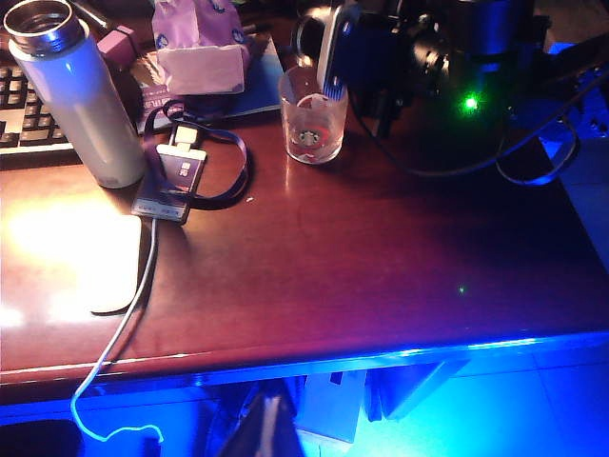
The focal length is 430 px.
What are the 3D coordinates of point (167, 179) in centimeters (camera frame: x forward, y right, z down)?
(51.3, -17.1, -5.9)

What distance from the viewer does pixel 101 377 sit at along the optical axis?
406 millimetres

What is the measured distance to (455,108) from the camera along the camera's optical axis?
39.6 centimetres

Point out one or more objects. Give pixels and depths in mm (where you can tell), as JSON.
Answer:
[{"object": "blue cable", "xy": [123, 324]}, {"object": "card", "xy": [176, 176], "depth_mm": 515}]

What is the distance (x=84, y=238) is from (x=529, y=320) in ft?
1.558

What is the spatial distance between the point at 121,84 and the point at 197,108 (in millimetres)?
97

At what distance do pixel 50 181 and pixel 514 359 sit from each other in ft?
4.222

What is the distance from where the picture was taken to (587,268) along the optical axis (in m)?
0.464

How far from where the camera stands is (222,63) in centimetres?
52.7

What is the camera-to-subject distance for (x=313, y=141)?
49.9 cm

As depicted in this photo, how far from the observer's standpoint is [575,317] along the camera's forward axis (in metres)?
0.435

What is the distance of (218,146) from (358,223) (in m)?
0.207

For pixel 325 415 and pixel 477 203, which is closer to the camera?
pixel 477 203

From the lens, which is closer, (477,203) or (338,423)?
(477,203)

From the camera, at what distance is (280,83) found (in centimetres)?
47.9

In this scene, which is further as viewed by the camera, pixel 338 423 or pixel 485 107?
pixel 338 423

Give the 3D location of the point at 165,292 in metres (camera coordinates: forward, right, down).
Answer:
(0.443, -0.151, 0.065)

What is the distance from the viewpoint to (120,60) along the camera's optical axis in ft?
1.970
